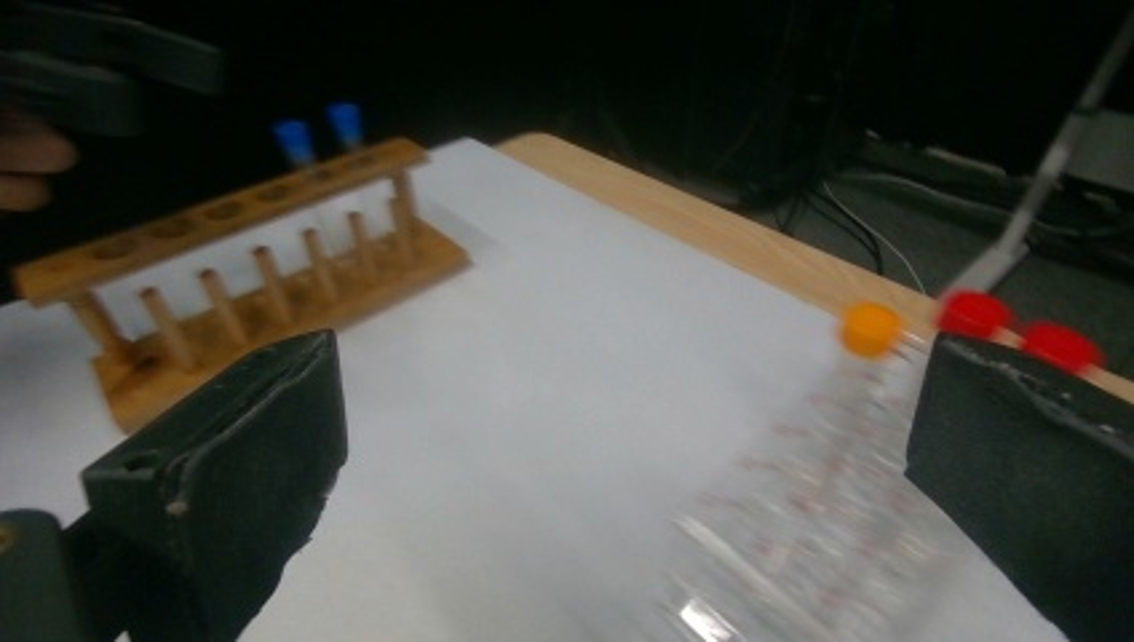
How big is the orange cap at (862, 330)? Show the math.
Physical size ≈ 1.9 cm
Endpoints: (841, 330), (899, 330)
Apparent size = 899 − 841 = 58 px
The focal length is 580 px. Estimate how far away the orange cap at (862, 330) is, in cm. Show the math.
Depth = focal length × physical size / apparent size = 580 × 1.9 / 58 = 19.0 cm
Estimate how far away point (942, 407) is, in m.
0.08
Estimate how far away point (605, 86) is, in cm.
156.0
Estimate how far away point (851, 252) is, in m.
1.54
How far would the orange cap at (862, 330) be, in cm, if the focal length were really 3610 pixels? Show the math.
Depth = focal length × physical size / apparent size = 3610 × 1.9 / 58 = 118.3 cm
